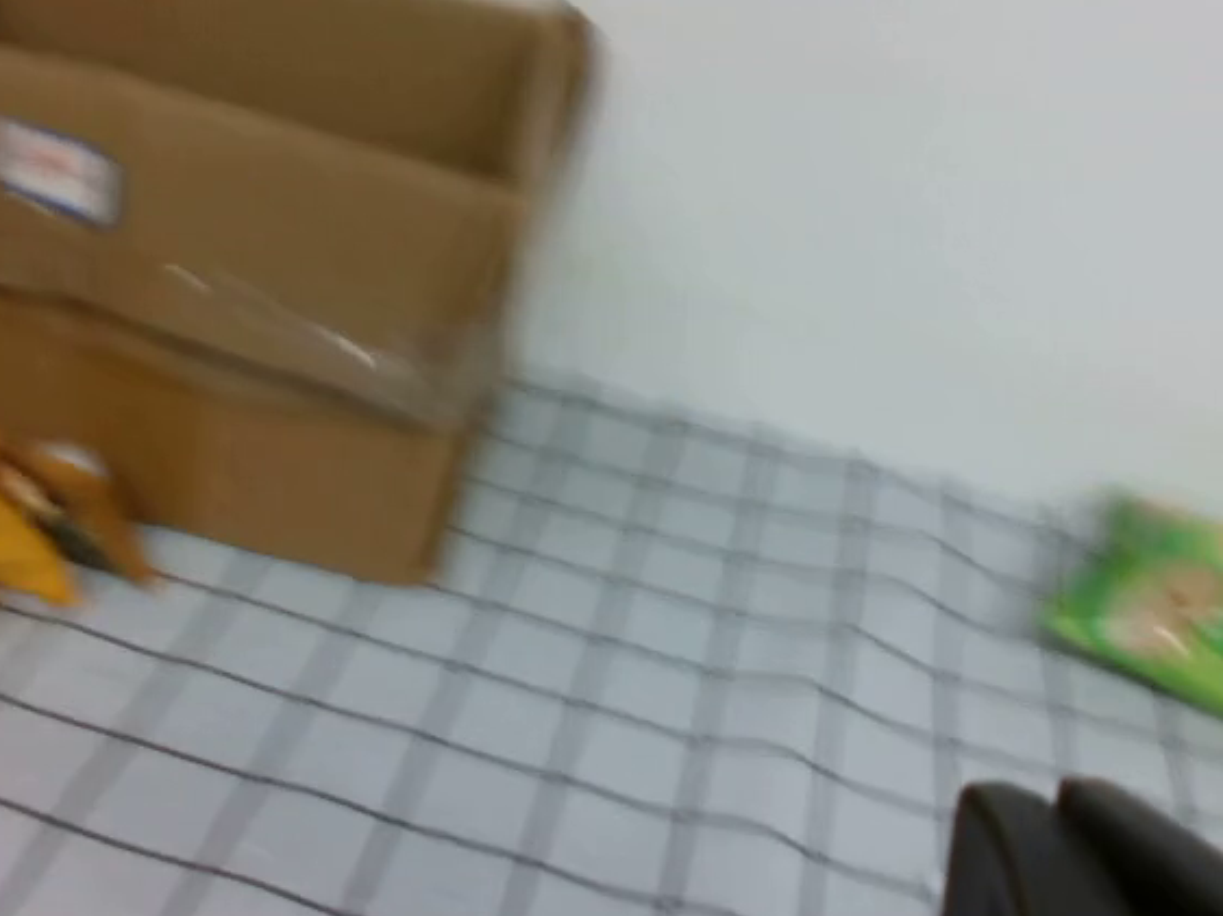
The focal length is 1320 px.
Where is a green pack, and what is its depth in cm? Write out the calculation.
Pixel: (1143, 608)
Edges: (1130, 671), (1201, 519)
Span in the image = √((1201 − 1130)² + (671 − 519)²) = 168 px
Real span ≈ 7.5 cm
Distance = focal length × real span / span in the image = 1320 × 7.5 / 168 = 58.9 cm
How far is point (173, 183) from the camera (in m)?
0.422
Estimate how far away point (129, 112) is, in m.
0.409
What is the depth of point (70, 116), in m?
0.416
